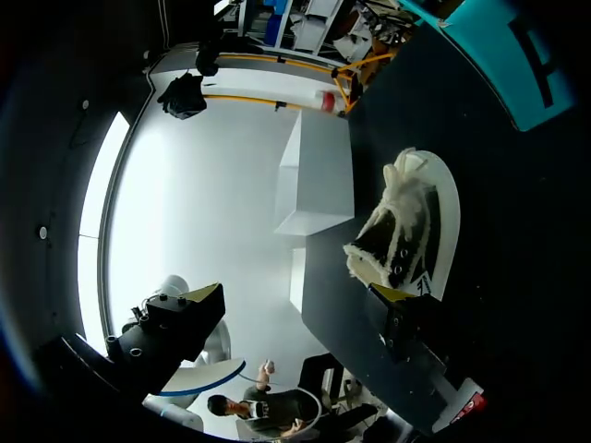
| viewer distance to the point at (x=300, y=278) | 137.6 centimeters |
| the point at (x=388, y=322) depth | 7.7 centimeters |
| farther target (the point at (x=416, y=178), the point at (x=331, y=218)) | the point at (x=331, y=218) |
| estimated depth of the point at (x=181, y=261) | 143.9 centimeters |
| which nearer the point at (x=292, y=240) vs the point at (x=412, y=82) | the point at (x=412, y=82) |
| true distance the point at (x=388, y=322) to the point at (x=181, y=261) | 173.8 centimeters |
| estimated 3D distance, the point at (x=331, y=218) to the point at (x=412, y=82) | 35.0 centimeters |
| the point at (x=416, y=178) ↔ the point at (x=300, y=278) distance | 128.2 centimeters |
